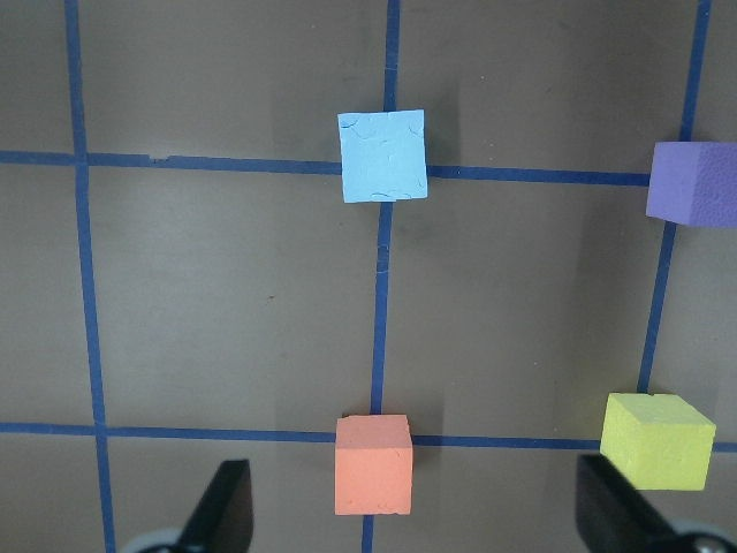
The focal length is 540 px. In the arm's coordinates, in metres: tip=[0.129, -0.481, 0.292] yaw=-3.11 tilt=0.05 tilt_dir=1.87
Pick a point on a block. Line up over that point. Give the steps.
Block: pixel (372, 442)
Where the gripper would land: (380, 288)
Error right in the image ~ -0.011 m
Error up in the image ~ -0.117 m
Image right, in the arm's axes = (cos(yaw), sin(yaw)) = (cos(-3.11), sin(-3.11)) = (-1.000, -0.032)
Image up, in the arm's axes = (-sin(yaw), cos(yaw)) = (0.032, -1.000)
Move = error right * image right + error up * image up = -0.011 * (-1.000, -0.032) + (-0.117) * (0.032, -1.000) = (0.007, 0.117) m
New position = tip + move = (0.129, -0.481) + (0.007, 0.117) = (0.136, -0.364) m
Distance to move = sqrt(0.007**2 + 0.117**2) = 0.117 m
Lined up before moving (within 0.02 m)? 0.117 >= 0.02, so no
